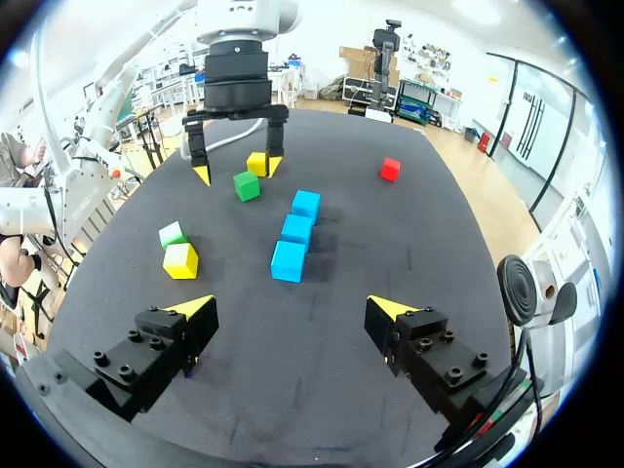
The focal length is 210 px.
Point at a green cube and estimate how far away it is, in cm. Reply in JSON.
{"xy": [246, 182], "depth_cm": 27.9}
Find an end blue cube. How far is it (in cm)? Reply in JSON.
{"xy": [287, 263], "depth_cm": 19.6}
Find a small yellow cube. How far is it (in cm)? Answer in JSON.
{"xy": [256, 161], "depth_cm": 32.0}
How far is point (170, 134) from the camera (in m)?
2.355
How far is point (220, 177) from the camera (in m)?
0.338
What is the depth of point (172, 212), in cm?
28.0
